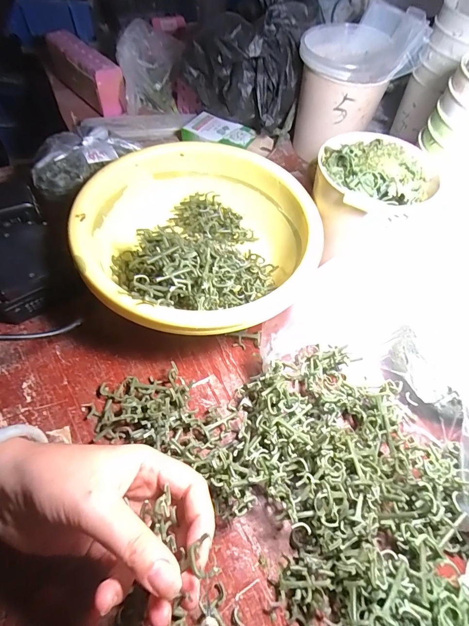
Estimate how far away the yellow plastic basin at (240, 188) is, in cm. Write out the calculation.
Opposite edges: (68, 239), (323, 239)
Physical size ≈ 26.3 cm
Size in pixels = 323 - 68 = 255 px
Focal length ≈ 340 px
Distance from the camera = focal length · physical size / size in pixels = 340 · 26.3 / 255 = 35.1 cm
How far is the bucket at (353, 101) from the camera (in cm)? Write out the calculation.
Opposite edges: (312, 27), (311, 161)
Physical size ≈ 18.7 cm
Size in pixels = √((312 - 311)² + (161 - 27)²) = 134 px
Distance from the camera = focal length · physical size / size in pixels = 340 · 18.7 / 134 = 47.4 cm
